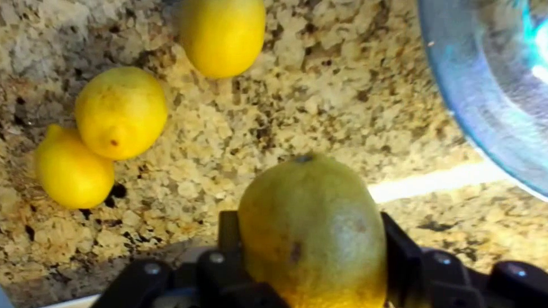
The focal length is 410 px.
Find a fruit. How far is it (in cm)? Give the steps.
Pixel: (121, 104)
Edge pixels: (77, 127), (165, 98)
Size in the image = √((165 − 77)² + (127 − 98)²) = 93 px
True size ≈ 6.4 cm
Depth = focal length × true size ÷ size in the image = 410 × 6.4 ÷ 93 = 28.2 cm
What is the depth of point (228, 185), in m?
0.355
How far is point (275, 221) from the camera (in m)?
0.136
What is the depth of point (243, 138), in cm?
33.3
